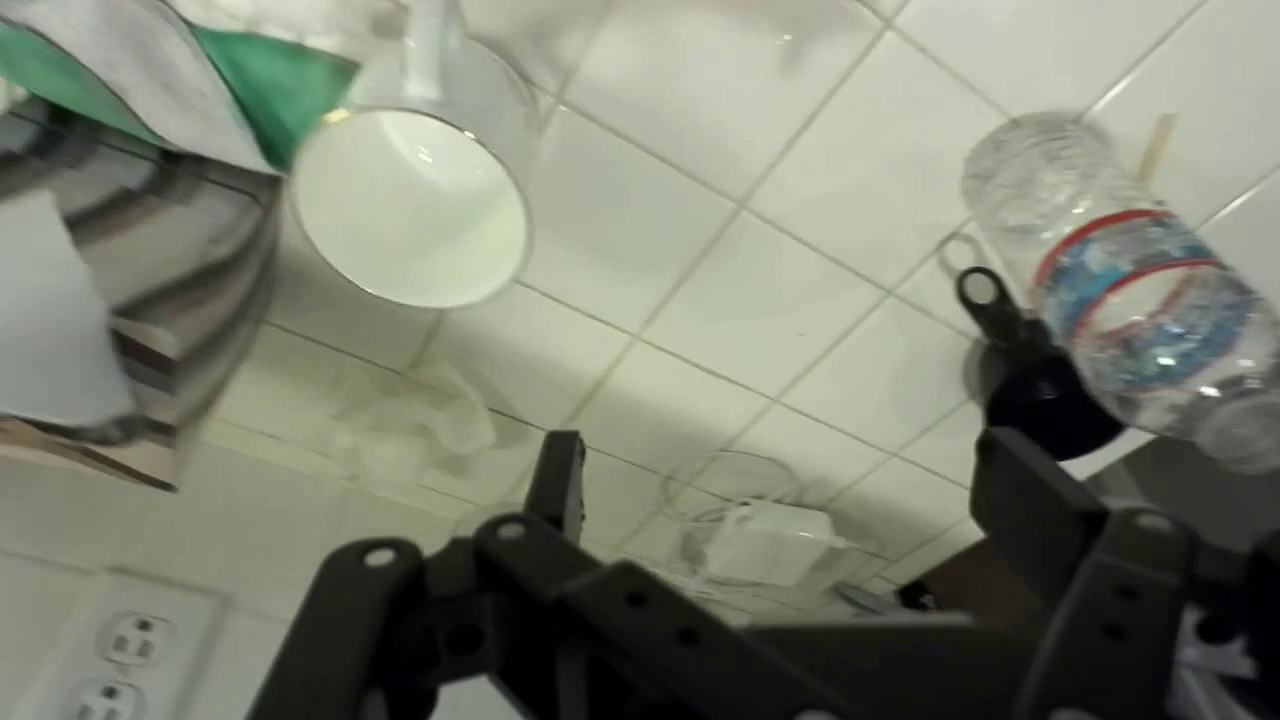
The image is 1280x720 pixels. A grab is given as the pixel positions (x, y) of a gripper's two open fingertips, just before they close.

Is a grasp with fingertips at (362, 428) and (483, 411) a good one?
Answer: No

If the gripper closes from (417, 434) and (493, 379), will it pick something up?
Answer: No

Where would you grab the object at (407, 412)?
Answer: [[385, 377], [455, 458]]

